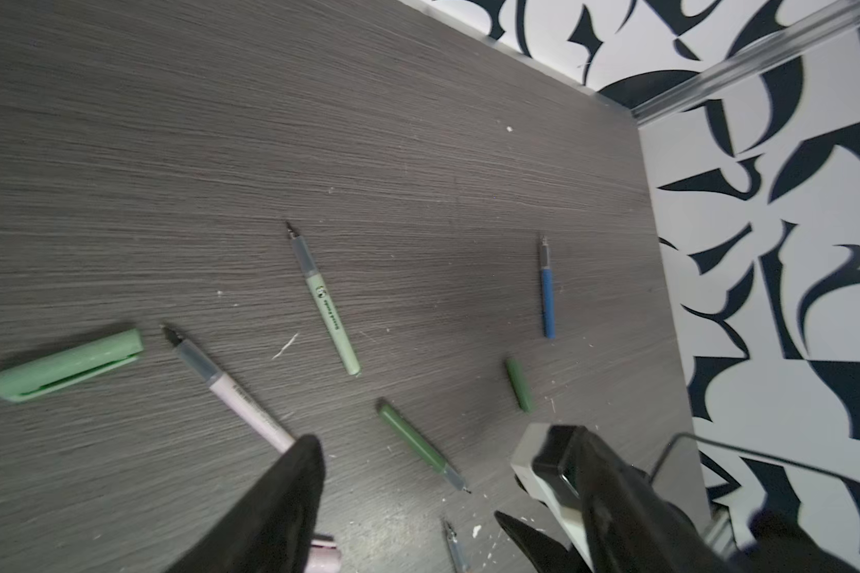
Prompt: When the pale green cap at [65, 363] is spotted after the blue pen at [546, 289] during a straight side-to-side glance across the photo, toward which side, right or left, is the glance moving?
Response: left

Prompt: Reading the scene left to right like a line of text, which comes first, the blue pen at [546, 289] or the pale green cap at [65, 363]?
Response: the pale green cap

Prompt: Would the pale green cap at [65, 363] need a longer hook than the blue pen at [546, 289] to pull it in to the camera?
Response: no

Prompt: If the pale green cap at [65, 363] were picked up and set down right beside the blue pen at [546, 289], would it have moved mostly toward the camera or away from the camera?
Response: away from the camera

